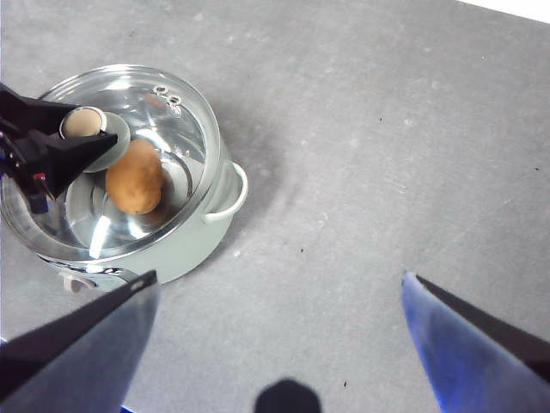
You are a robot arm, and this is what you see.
Out of the potato and the pot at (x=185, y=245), the TCP is closer to the pot.
